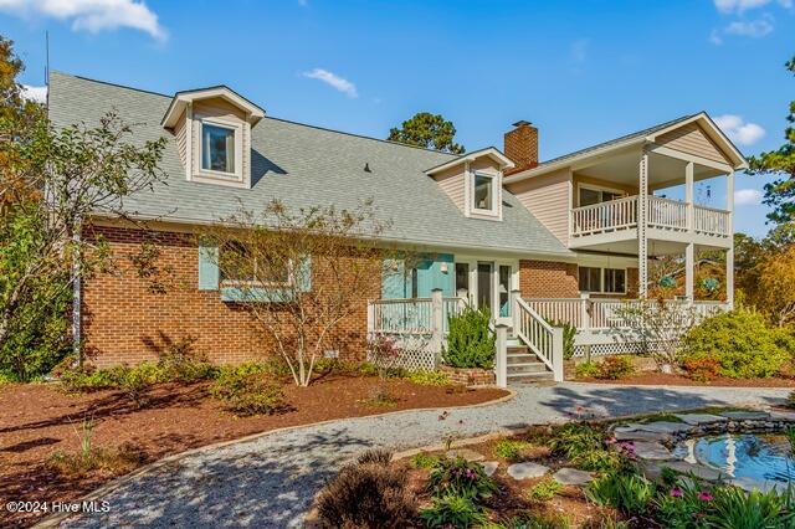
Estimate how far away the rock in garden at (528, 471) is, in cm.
480.1
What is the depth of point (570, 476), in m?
4.56
